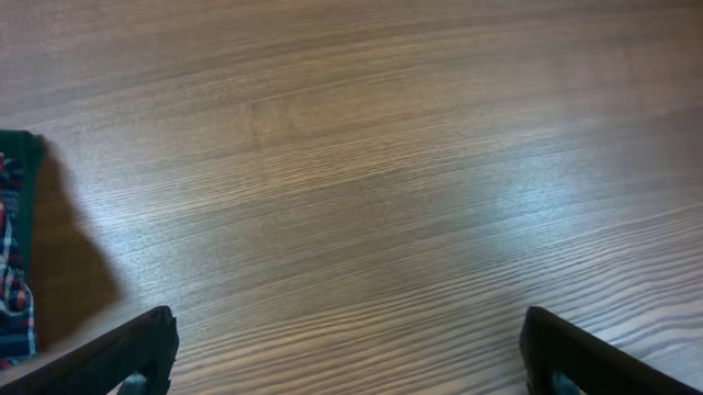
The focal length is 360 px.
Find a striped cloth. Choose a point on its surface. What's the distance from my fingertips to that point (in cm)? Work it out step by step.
Where the fingertips would meet: at (349, 324), depth: about 9.5 cm
Striped cloth: at (23, 334), depth: about 28.8 cm
Forward = object depth - fingertip depth = 28.8 - 9.5 = 19.3 cm
Right of the fingertips: about -26.7 cm
Down from the fingertips: about 7.7 cm
Total distance = sqrt(forward^2 + right^2 + down^2) = sqrt(19.3^2 + (-26.7)^2 + 7.7^2) = 33.8 cm
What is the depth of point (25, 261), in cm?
29.9
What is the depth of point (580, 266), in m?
0.394
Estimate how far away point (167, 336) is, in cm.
9.2
